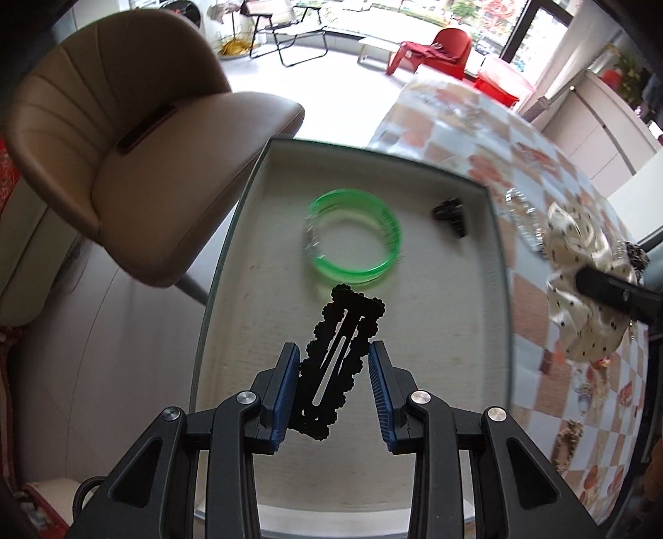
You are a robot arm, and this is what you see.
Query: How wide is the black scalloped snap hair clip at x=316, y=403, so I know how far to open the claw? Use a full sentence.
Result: Side to side, the width of the black scalloped snap hair clip at x=316, y=403 is about 27 millimetres.
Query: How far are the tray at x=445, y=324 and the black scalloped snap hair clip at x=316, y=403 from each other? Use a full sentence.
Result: The distance separating the tray at x=445, y=324 and the black scalloped snap hair clip at x=316, y=403 is roughly 120 millimetres.
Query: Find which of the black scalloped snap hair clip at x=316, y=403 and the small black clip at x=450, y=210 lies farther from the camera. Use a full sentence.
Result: Of the pair the black scalloped snap hair clip at x=316, y=403 and the small black clip at x=450, y=210, the one farther out is the small black clip.
